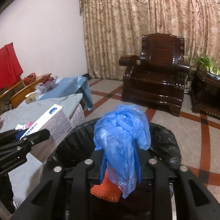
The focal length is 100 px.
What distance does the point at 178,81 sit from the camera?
899 mm

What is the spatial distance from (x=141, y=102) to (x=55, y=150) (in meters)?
1.285

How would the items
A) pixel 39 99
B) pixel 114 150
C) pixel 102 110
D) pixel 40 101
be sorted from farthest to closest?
pixel 102 110, pixel 39 99, pixel 40 101, pixel 114 150

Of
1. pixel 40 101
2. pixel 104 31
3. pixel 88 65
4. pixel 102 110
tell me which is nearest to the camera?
pixel 40 101

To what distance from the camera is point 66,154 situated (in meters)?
0.284

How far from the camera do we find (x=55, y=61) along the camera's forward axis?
1.831 m

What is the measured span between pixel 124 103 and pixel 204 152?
1142 millimetres

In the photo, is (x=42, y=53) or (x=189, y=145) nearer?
(x=189, y=145)

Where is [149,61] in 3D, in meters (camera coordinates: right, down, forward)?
(0.601, -0.778, 1.441)

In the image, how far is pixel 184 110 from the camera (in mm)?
1092

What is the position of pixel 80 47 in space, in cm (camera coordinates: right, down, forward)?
(-77.8, -156.8, 221.7)

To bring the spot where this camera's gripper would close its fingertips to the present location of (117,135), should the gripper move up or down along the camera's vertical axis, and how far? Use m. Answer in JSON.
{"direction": "up", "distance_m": 0.018}

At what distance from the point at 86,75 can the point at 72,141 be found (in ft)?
8.523

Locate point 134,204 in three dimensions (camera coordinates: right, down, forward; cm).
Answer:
(5.6, 24.0, 17.7)

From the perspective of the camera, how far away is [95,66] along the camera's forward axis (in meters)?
2.455

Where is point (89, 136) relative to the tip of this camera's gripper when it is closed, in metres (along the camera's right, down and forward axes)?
(-0.083, 0.047, 0.215)

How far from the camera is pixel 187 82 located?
4.417ft

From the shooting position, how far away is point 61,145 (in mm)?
281

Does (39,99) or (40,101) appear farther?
(39,99)

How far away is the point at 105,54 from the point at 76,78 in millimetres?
1408

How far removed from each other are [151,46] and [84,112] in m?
1.450

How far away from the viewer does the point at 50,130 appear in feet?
0.515

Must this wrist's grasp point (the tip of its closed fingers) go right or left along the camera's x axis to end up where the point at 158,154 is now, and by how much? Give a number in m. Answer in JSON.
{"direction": "right", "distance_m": 0.100}

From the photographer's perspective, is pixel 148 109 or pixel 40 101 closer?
pixel 40 101

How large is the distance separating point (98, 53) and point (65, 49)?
78.3cm

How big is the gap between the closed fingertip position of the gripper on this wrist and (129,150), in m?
0.030

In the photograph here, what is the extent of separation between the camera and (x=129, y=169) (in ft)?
0.313
